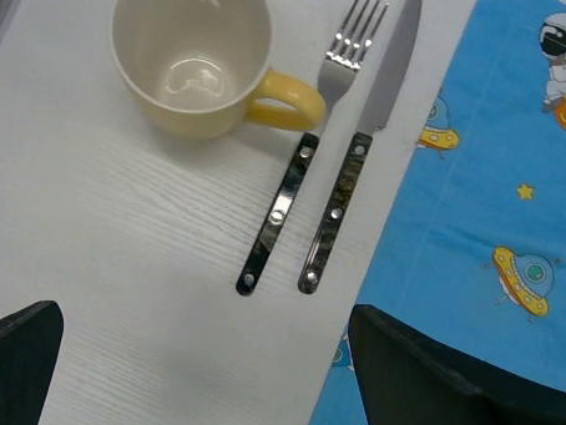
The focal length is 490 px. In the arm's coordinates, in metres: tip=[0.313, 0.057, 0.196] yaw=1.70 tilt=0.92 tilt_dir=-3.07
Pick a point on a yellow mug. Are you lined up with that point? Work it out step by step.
Yellow mug: pixel (191, 18)
Where the gripper would land if lowered vertically: (195, 290)
Offset right in the picture ~ -0.004 m
Offset up in the picture ~ 0.160 m
Picture right, in the arm's axes = (cos(yaw), sin(yaw)) = (cos(1.70), sin(1.70)) = (-0.129, 0.992)
Picture up, in the arm's axes = (-sin(yaw), cos(yaw)) = (-0.992, -0.129)
Move = offset right * picture right + offset up * picture up = -0.004 * (-0.129, 0.992) + 0.160 * (-0.992, -0.129) = (-0.158, -0.025) m
Goal = tip + move = (0.313, 0.057) + (-0.158, -0.025) = (0.155, 0.032) m
Distance to move = sqrt((-0.158)**2 + (-0.025)**2) = 0.160 m
Lined up (within 0.02 m)? 0.160 >= 0.02, so no
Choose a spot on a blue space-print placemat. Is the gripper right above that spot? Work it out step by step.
Blue space-print placemat: pixel (500, 254)
Where the gripper would land if lowered vertically: (195, 290)
Offset right in the picture ~ 0.213 m
Offset up in the picture ~ 0.025 m
Picture right, in the arm's axes = (cos(yaw), sin(yaw)) = (cos(1.70), sin(1.70)) = (-0.129, 0.992)
Picture up, in the arm's axes = (-sin(yaw), cos(yaw)) = (-0.992, -0.129)
Move = offset right * picture right + offset up * picture up = 0.213 * (-0.129, 0.992) + 0.025 * (-0.992, -0.129) = (-0.052, 0.208) m
Goal = tip + move = (0.313, 0.057) + (-0.052, 0.208) = (0.261, 0.265) m
Distance to move = sqrt((-0.052)**2 + 0.208**2) = 0.214 m
Lined up (within 0.02 m)? 0.214 >= 0.02, so no
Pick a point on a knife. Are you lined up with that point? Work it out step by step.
Knife: pixel (387, 84)
Where the gripper would land if lowered vertically: (195, 290)
Offset right in the picture ~ 0.131 m
Offset up in the picture ~ 0.143 m
Picture right, in the arm's axes = (cos(yaw), sin(yaw)) = (cos(1.70), sin(1.70)) = (-0.129, 0.992)
Picture up, in the arm's axes = (-sin(yaw), cos(yaw)) = (-0.992, -0.129)
Move = offset right * picture right + offset up * picture up = 0.131 * (-0.129, 0.992) + 0.143 * (-0.992, -0.129) = (-0.159, 0.112) m
Goal = tip + move = (0.313, 0.057) + (-0.159, 0.112) = (0.154, 0.169) m
Distance to move = sqrt((-0.159)**2 + 0.112**2) = 0.194 m
Lined up (within 0.02 m)? 0.194 >= 0.02, so no
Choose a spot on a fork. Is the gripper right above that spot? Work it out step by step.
Fork: pixel (350, 42)
Where the gripper would land if lowered vertically: (195, 290)
Offset right in the picture ~ 0.106 m
Offset up in the picture ~ 0.171 m
Picture right, in the arm's axes = (cos(yaw), sin(yaw)) = (cos(1.70), sin(1.70)) = (-0.129, 0.992)
Picture up, in the arm's axes = (-sin(yaw), cos(yaw)) = (-0.992, -0.129)
Move = offset right * picture right + offset up * picture up = 0.106 * (-0.129, 0.992) + 0.171 * (-0.992, -0.129) = (-0.183, 0.083) m
Goal = tip + move = (0.313, 0.057) + (-0.183, 0.083) = (0.130, 0.140) m
Distance to move = sqrt((-0.183)**2 + 0.083**2) = 0.201 m
Lined up (within 0.02 m)? 0.201 >= 0.02, so no
